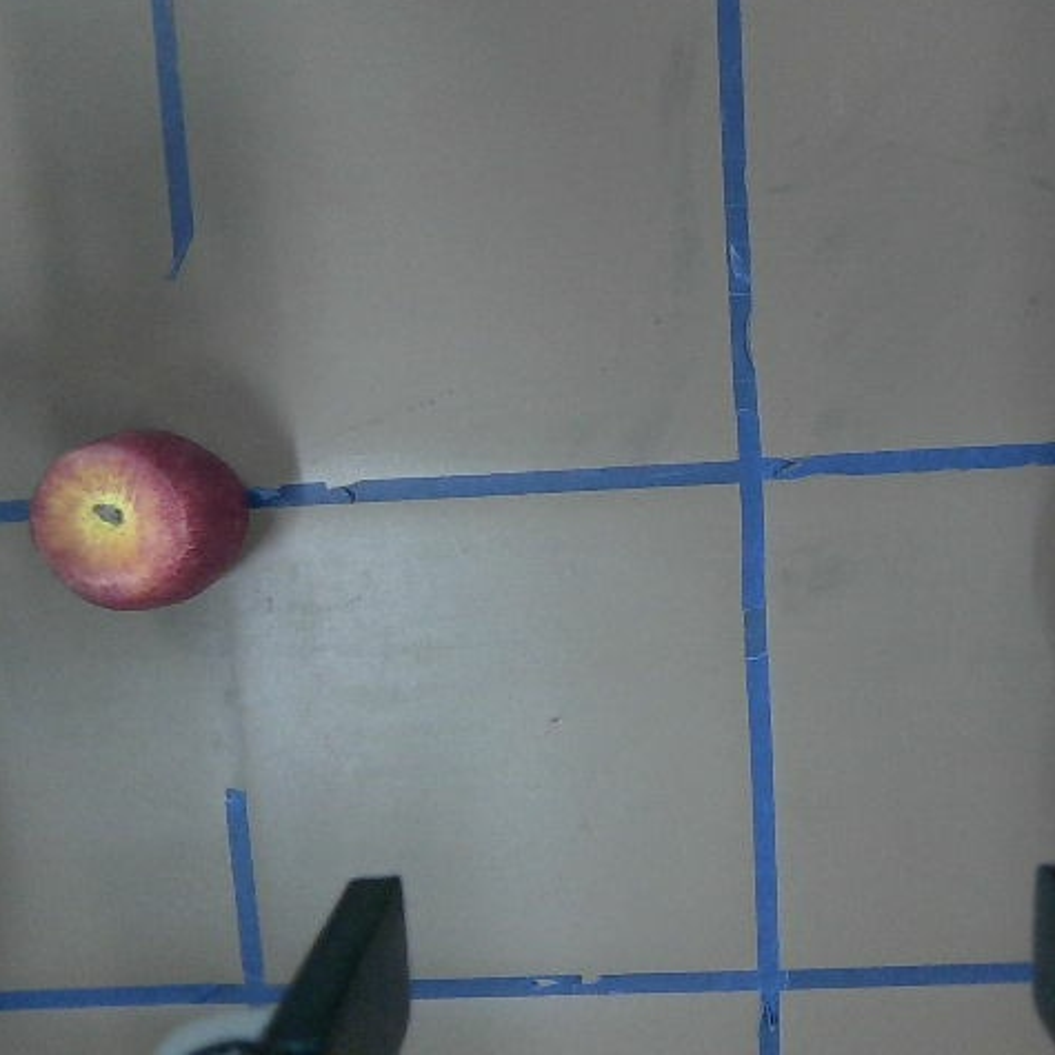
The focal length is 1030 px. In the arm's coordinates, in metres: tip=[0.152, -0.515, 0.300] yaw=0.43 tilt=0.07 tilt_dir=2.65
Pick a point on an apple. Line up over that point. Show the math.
Apple: at (136, 511)
Going straight down, the gripper lands at: (698, 615)
Offset right in the image ~ -0.218 m
Offset up in the image ~ 0.054 m
Image right, in the arm's axes = (cos(yaw), sin(yaw)) = (cos(0.43), sin(0.43)) = (0.909, 0.417)
Image up, in the arm's axes = (-sin(yaw), cos(yaw)) = (-0.417, 0.909)
Move = offset right * image right + offset up * image up = -0.218 * (0.909, 0.417) + 0.054 * (-0.417, 0.909) = (-0.221, -0.042) m
Target = tip + move = (0.152, -0.515) + (-0.221, -0.042) = (-0.069, -0.557) m
Distance to move = sqrt((-0.221)**2 + (-0.042)**2) = 0.225 m
Lined up before moving (within 0.02 m)? 0.225 >= 0.02, so no
